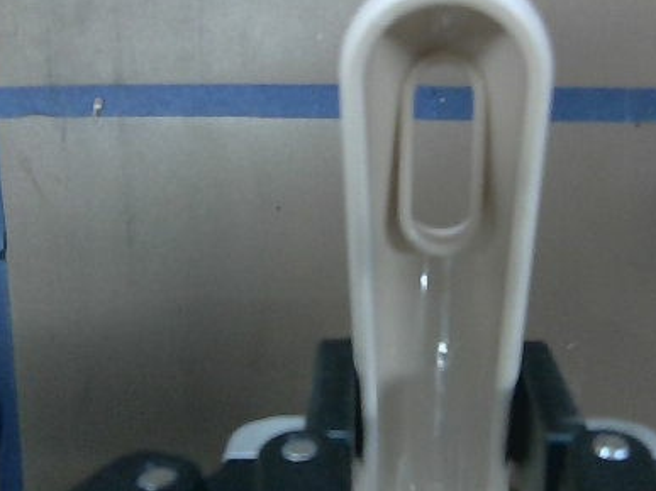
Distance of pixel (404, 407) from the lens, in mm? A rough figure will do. Roughly 154 mm.
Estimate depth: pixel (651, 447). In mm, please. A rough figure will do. Roughly 108 mm.
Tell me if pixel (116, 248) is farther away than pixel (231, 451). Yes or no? Yes.
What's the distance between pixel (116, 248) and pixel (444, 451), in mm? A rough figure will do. Roughly 140 mm.
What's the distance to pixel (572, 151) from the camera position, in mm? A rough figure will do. Roughly 219 mm.
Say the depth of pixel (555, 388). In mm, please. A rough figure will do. Roughly 132 mm.
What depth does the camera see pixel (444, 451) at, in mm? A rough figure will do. Roughly 156 mm.
